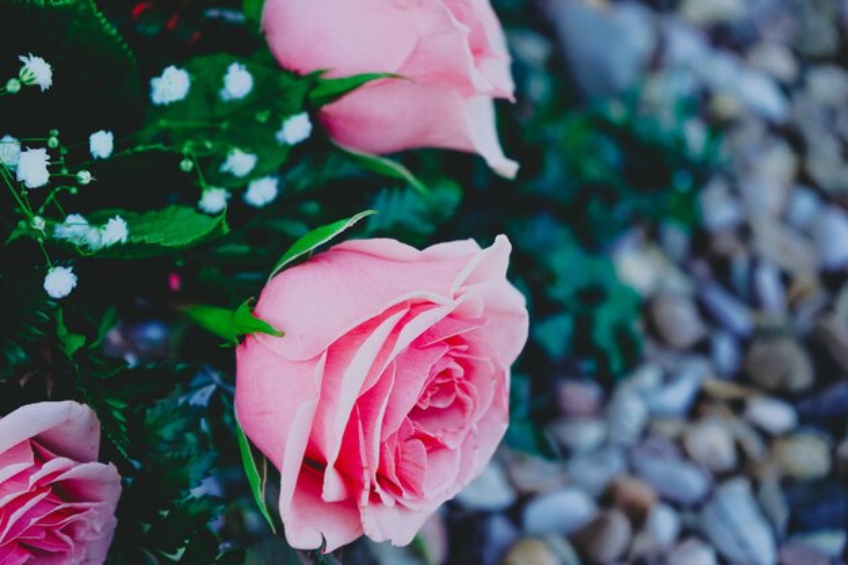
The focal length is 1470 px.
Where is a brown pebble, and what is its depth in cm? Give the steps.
Location: (633, 497)
Edge pixels: (615, 480), (648, 512)
Span in the image = sqrt((648 - 615)^2 + (512 - 480)^2) = 46 px
True span: about 1.6 cm
Depth = focal length * true span / span in the image = 1470 * 1.6 / 46 = 51.1 cm
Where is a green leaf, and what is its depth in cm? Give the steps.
Location: (233, 115)
Edge pixels: (145, 140), (312, 86)
Span in the image = sqrt((312 - 145)^2 + (140 - 86)^2) = 176 px
True span: about 4.4 cm
Depth = focal length * true span / span in the image = 1470 * 4.4 / 176 = 36.8 cm
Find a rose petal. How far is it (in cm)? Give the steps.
Location: (350, 291)
Edge pixels: (258, 338), (472, 254)
Span in the image = sqrt((472 - 258)^2 + (338 - 254)^2) = 230 px
True span: about 5.3 cm
Depth = focal length * true span / span in the image = 1470 * 5.3 / 230 = 33.9 cm
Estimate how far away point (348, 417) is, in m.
0.33
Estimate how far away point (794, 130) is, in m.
0.64
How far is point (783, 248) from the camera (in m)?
0.59
